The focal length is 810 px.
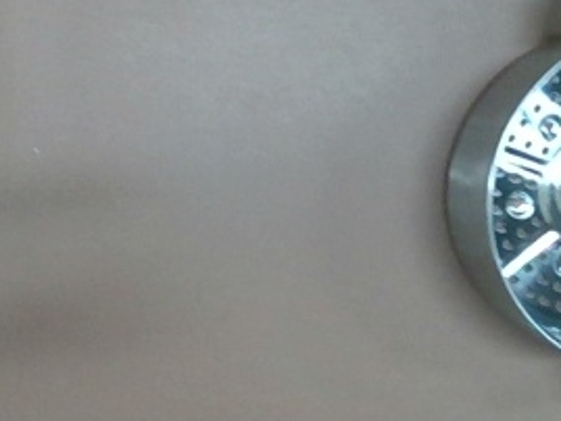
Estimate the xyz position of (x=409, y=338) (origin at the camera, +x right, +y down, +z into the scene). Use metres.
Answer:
(0.096, 0.098, 0.636)

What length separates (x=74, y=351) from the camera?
599mm

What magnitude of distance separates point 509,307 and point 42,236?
13.26 inches

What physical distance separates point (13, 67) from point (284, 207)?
0.224 metres

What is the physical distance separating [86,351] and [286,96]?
0.243m

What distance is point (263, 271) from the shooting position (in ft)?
2.012

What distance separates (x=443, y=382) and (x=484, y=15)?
0.907 feet

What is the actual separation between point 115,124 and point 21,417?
0.238 meters

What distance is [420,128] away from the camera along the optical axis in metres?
0.616

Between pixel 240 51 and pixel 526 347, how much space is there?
31.4cm

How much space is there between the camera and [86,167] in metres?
0.584

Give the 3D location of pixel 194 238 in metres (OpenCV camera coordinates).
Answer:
(-0.065, 0.021, 0.602)

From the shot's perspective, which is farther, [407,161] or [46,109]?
[407,161]

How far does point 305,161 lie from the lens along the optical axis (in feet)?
1.992

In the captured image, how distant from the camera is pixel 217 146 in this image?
1.955 ft

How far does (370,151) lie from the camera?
0.613 m

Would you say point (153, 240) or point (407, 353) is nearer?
point (153, 240)

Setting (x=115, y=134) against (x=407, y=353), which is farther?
(x=407, y=353)

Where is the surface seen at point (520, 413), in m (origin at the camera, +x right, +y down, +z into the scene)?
(0.183, 0.158, 0.657)

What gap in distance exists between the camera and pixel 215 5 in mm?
583

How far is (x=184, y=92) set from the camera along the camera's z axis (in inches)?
23.13
